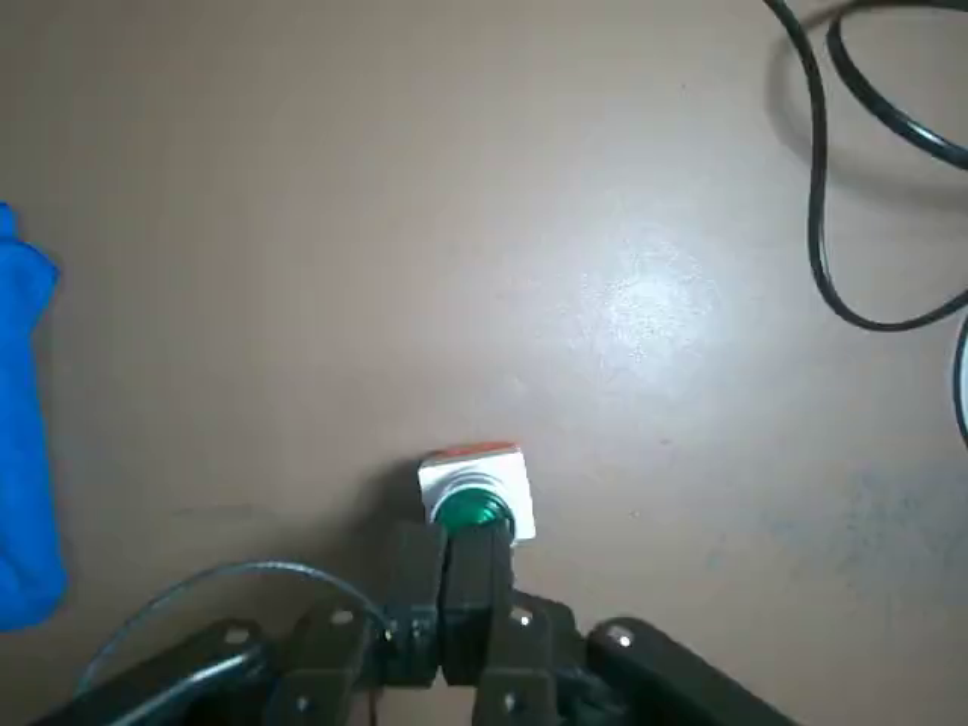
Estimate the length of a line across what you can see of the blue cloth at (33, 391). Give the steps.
Actual size ≈ 15.3 cm
Opposite edges: (33, 248), (33, 623)
Size in the image = 623 - 248 = 375 px
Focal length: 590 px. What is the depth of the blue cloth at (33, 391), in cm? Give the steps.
Depth = focal length · actual size / size in the image = 590 · 15.3 / 375 = 24.1 cm
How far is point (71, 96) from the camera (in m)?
0.24
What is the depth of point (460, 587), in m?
0.11
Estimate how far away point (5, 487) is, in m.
0.23
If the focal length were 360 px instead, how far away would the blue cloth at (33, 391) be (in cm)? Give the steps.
Depth = focal length · actual size / size in the image = 360 · 15.3 / 375 = 14.7 cm
